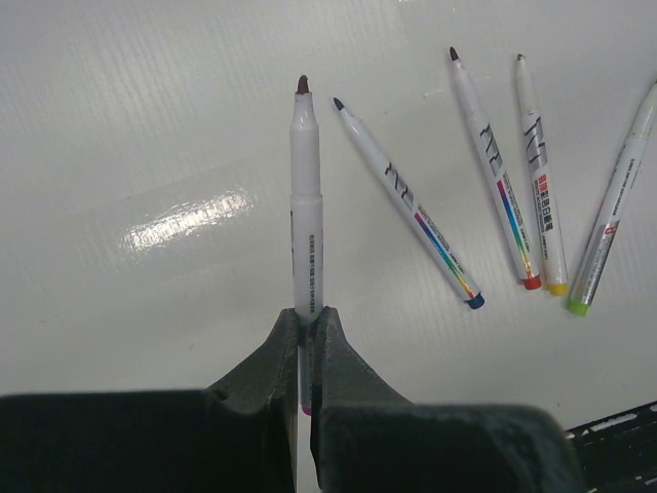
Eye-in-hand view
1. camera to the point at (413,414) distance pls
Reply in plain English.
Measured from the camera, the point at (413,414) is 3.7 cm away.
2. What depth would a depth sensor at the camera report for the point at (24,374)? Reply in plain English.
The point at (24,374) lies at roughly 22.0 cm from the camera.
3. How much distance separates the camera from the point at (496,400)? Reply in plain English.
Measured from the camera, the point at (496,400) is 23.5 cm away.
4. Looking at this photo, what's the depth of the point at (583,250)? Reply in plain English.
Measured from the camera, the point at (583,250) is 22.2 cm away.
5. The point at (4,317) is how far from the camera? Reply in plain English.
The point at (4,317) appears at a camera distance of 21.5 cm.
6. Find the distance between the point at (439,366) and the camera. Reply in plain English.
The point at (439,366) is at a depth of 23.0 cm.
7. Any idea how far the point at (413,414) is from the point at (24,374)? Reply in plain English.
The point at (24,374) lies at a distance from the point at (413,414) of about 26.3 cm.
